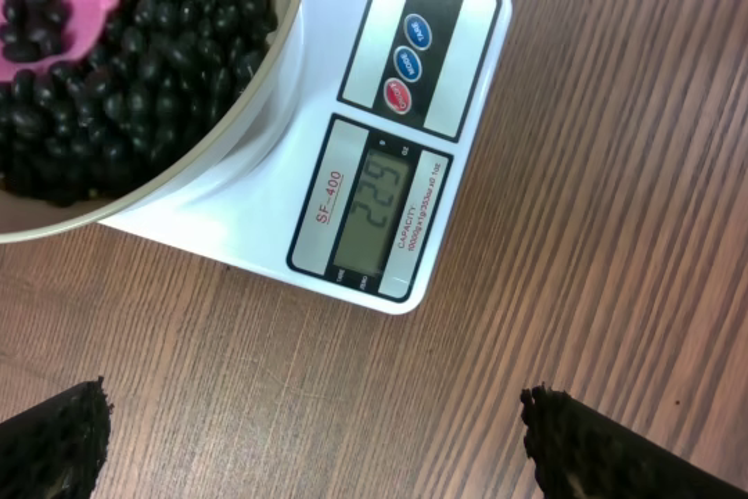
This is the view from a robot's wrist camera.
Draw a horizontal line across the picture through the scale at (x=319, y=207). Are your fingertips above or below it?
Below.

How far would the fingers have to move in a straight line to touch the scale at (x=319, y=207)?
4.2 inches.

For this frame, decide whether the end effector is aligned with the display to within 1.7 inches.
Yes.

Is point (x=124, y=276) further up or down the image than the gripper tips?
Up.

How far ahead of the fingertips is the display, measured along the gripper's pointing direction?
4.0 inches.

